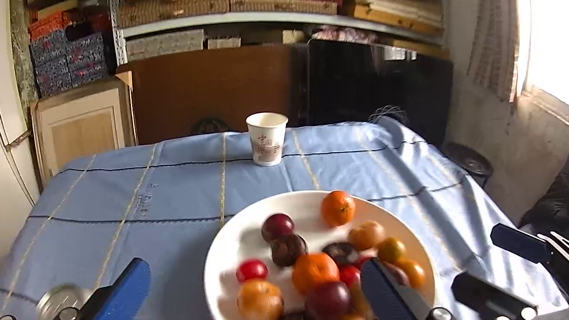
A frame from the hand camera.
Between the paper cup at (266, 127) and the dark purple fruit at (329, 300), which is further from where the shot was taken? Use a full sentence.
Of the two, the dark purple fruit at (329, 300) and the paper cup at (266, 127), the farther is the paper cup.

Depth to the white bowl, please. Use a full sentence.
Along the camera's viewing axis, the white bowl is 30.1 cm out.

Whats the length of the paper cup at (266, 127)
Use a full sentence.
The length of the paper cup at (266, 127) is about 10.3 cm.

